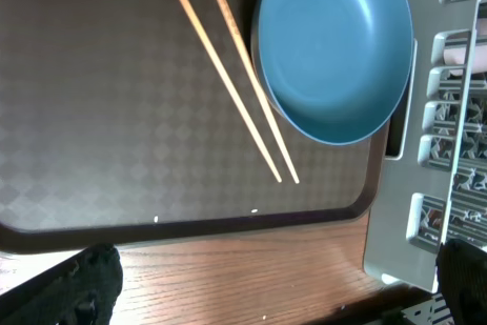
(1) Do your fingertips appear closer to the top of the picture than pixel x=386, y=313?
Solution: Yes
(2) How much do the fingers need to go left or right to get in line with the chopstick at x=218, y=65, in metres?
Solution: Left by 0.053 metres
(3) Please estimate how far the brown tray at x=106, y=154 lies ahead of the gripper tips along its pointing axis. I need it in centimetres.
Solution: 16.9 centimetres
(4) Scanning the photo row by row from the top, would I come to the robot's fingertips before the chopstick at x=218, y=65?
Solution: No
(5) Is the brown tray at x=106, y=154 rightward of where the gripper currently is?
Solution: No
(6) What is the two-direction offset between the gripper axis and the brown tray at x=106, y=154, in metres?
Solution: Left by 0.135 metres; down by 0.059 metres
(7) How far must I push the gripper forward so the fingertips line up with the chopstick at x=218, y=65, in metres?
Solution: 0.241 metres
